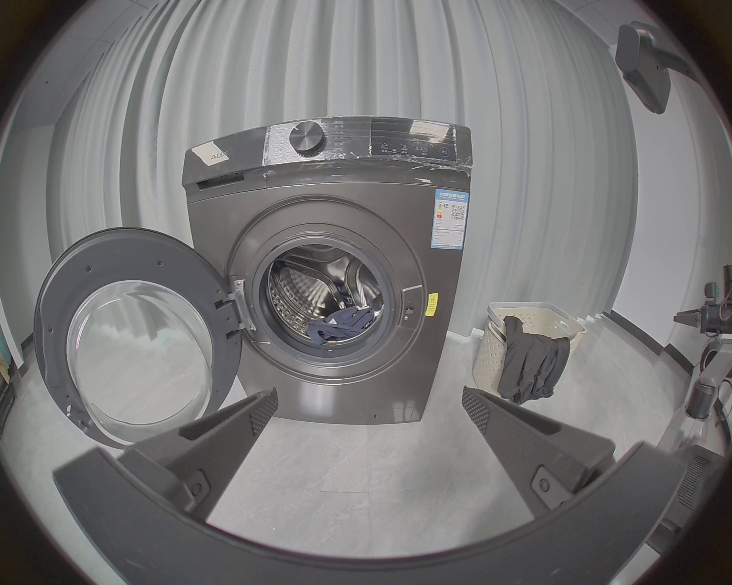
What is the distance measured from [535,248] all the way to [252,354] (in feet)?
4.600

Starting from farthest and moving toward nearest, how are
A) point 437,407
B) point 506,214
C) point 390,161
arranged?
point 506,214
point 437,407
point 390,161

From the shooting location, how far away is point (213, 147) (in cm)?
27.9

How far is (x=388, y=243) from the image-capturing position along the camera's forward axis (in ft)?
1.226

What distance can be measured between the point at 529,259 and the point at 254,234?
4.292 ft

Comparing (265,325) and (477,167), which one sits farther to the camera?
(477,167)

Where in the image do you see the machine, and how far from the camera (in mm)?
[335,306], 759 mm

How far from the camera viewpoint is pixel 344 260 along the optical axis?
663mm

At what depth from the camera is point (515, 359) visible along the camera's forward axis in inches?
19.55

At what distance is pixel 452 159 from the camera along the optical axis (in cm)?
29.2

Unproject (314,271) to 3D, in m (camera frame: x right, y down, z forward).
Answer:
(-0.183, -0.074, 0.696)

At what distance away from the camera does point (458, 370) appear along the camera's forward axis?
84.9cm

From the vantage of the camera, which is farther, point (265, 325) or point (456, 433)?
point (456, 433)

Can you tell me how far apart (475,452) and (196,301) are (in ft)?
2.892

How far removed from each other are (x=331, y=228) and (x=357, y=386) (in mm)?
417

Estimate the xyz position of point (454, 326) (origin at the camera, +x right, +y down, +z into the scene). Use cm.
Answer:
(52.7, 20.4, 110.8)

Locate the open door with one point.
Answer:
(130, 335)

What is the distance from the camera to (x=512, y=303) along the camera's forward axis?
717mm

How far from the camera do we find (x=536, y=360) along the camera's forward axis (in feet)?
1.498
